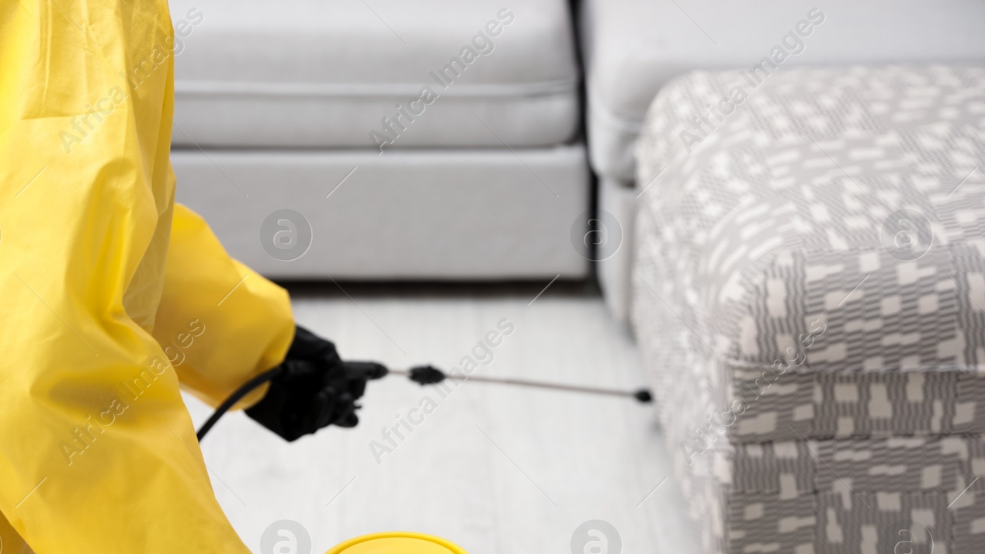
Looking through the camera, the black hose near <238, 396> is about 1.37 meters away.
